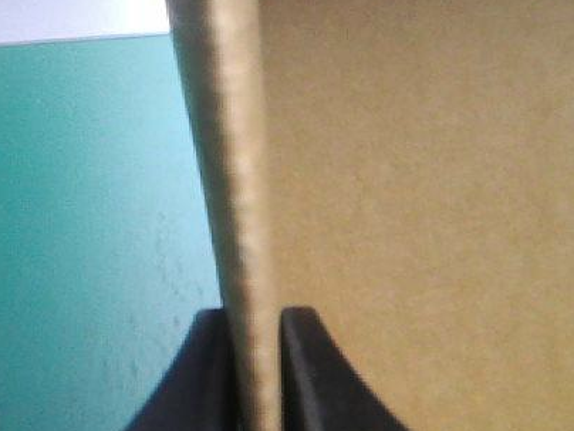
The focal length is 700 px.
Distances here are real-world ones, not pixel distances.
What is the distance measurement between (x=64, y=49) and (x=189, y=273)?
229mm

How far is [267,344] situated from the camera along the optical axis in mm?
93

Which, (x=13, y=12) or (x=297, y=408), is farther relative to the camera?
(x=13, y=12)

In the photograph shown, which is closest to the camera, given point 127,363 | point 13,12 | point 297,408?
point 297,408

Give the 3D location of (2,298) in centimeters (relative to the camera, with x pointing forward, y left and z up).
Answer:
(43.7, 17.8, -5.2)

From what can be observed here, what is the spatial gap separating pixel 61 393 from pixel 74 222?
0.381ft

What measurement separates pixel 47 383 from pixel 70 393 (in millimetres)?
15

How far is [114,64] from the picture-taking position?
550 millimetres

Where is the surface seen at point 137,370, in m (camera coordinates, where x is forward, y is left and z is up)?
(0.420, 0.089, -0.092)

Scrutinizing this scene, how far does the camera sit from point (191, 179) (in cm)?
49.7

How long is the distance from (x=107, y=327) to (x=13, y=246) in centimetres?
8.8

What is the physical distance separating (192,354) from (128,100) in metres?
0.459

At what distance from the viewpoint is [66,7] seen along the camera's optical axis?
172.5 cm

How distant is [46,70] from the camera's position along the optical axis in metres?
0.541

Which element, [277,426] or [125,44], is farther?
[125,44]

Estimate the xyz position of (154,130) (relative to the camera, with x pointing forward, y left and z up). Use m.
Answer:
(0.519, 0.100, 0.064)

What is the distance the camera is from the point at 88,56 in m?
0.553

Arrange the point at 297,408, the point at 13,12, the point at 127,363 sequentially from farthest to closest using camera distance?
the point at 13,12
the point at 127,363
the point at 297,408

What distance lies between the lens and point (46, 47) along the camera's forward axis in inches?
21.81

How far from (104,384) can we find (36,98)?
0.234m

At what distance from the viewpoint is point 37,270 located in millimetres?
449

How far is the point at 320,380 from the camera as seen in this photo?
0.302 feet

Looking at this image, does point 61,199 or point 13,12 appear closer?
point 61,199
